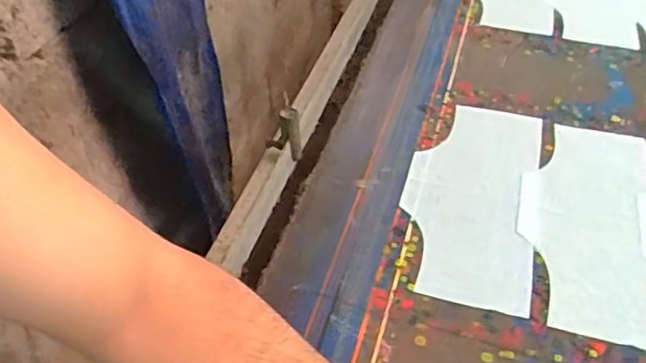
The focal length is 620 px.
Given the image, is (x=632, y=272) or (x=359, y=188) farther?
(x=359, y=188)

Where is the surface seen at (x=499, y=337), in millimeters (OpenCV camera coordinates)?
(154, 136, 536)

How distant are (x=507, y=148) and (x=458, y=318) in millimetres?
254

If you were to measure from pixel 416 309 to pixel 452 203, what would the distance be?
0.461 ft

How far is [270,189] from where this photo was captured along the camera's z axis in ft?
2.147

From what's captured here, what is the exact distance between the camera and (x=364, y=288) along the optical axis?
0.572 metres

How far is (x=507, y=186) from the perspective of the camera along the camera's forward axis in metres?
0.673

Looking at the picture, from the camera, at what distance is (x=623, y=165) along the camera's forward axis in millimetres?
708

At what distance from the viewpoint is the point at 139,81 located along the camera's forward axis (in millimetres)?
1011

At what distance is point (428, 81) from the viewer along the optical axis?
81.6 cm

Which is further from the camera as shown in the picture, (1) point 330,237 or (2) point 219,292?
(1) point 330,237

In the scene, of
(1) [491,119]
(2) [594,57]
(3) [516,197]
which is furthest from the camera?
(2) [594,57]

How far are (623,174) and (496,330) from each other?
0.278m

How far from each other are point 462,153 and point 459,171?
0.032 metres

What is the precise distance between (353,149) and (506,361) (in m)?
0.301

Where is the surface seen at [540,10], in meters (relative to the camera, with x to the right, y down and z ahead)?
(0.380, -0.298, 1.066)

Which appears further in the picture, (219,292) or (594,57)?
(594,57)

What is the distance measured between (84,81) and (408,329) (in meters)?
0.717

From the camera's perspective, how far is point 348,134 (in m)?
0.745

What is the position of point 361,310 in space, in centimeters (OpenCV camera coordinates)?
(3.5, 11.6, 55.7)

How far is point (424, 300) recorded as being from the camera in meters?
0.564

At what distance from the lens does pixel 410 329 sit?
0.543 meters

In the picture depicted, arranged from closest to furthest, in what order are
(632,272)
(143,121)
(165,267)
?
(165,267), (632,272), (143,121)
